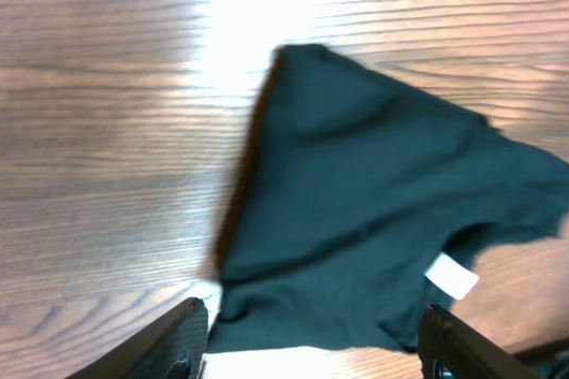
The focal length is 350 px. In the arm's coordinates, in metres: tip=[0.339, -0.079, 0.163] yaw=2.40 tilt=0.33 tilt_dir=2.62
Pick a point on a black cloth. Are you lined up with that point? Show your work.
Black cloth: pixel (392, 183)
Going straight down, the gripper lands at: (238, 153)
Error right in the picture ≈ 0.099 m
Error up in the picture ≈ -0.016 m
Picture right, in the arm's axes = (cos(yaw), sin(yaw)) = (cos(2.40), sin(2.40)) = (-0.737, 0.675)
Picture up, in the arm's axes = (-sin(yaw), cos(yaw)) = (-0.675, -0.737)
Move = error right × picture right + error up × picture up = 0.099 × (-0.737, 0.675) + (-0.016) × (-0.675, -0.737) = (-0.062, 0.079) m
New position = tip + move = (0.339, -0.079) + (-0.062, 0.079) = (0.277, 0.000) m
Distance to move = √((-0.062)² + 0.079²) = 0.100 m
Lined up (within 0.02 m)? 0.100 ≥ 0.02, so no
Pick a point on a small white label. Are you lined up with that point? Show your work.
Small white label: pixel (449, 275)
Going straight down, the gripper lands at: (238, 153)
Error right in the picture ≈ 0.158 m
Error up in the picture ≈ -0.101 m
Picture right, in the arm's axes = (cos(yaw), sin(yaw)) = (cos(2.40), sin(2.40)) = (-0.737, 0.675)
Picture up, in the arm's axes = (-sin(yaw), cos(yaw)) = (-0.675, -0.737)
Move = error right × picture right + error up × picture up = 0.158 × (-0.737, 0.675) + (-0.101) × (-0.675, -0.737) = (-0.048, 0.181) m
New position = tip + move = (0.339, -0.079) + (-0.048, 0.181) = (0.291, 0.102) m
Distance to move = √((-0.048)² + 0.181²) = 0.187 m
Lined up (within 0.02 m)? 0.187 ≥ 0.02, so no
